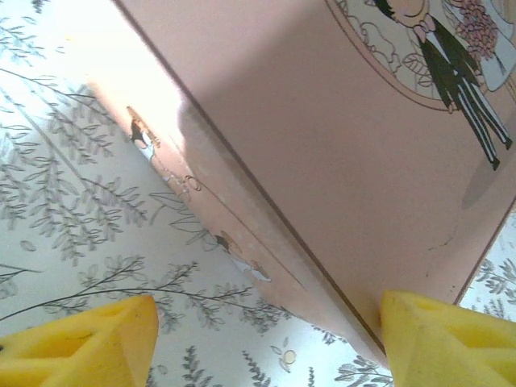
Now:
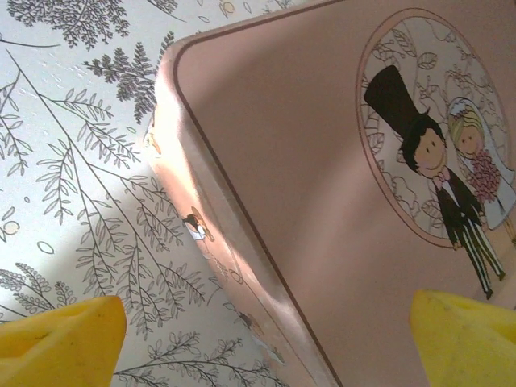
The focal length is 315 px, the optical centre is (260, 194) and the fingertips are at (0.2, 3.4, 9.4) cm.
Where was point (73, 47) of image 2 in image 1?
out of view
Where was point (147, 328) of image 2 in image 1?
[76, 252]
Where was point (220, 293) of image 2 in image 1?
[166, 210]
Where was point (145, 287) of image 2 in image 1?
[68, 205]
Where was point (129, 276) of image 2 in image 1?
[46, 193]
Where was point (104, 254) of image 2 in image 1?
[10, 167]
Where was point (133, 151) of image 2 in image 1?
[35, 47]
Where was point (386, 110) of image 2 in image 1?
out of view
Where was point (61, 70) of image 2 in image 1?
out of view
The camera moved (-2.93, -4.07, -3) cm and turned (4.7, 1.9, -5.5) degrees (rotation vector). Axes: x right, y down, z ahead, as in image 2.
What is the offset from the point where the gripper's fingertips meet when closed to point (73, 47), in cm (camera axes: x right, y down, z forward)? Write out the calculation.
Same point in image 1: out of view, so can't triangulate
Depth by eye ≈ 16.3 cm
Right of the camera ≈ -9.8 cm
Down from the camera ≈ -7.7 cm
From the fingertips = (right, down, depth) - fingertips = (-9.8, -7.7, 16.3) - (0.2, 3.4, 9.4) = (-10.0, -11.1, 6.9) cm
Between the fingers? no
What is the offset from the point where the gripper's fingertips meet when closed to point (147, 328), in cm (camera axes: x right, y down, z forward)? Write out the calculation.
Same point in image 1: (76, 252)
Lens distortion: small
Without the rotation = (76, 252) rotated by (-4.7, -1.9, 5.5) degrees = (52, 261)
Parallax in x = 52 - 147 = -95 px
Pixels from centre = 52 - 260 = -208 px
Depth = (focal length · move right - pixels from centre · move ahead) / parallax = (315 · (-2.93) - (-208) · (-3)) / (-95) = (-922.95 - 624) / (-95) = -1546.95 / (-95) = 16.3 cm
Right of the camera = (x - centre x) · depth / focal length = (147 - 260) · 16.3 / 315 = -5.8 cm
Down from the camera = (y - centre y) · depth / focal length = (328 - 194) · 16.3 / 315 = 6.9 cm
From the fingertips = (right, down, depth) - fingertips = (-5.8, 6.9, 16.3) - (0.2, 3.4, 9.4) = (-6.0, 3.5, 6.9) cm
Between the fingers? no
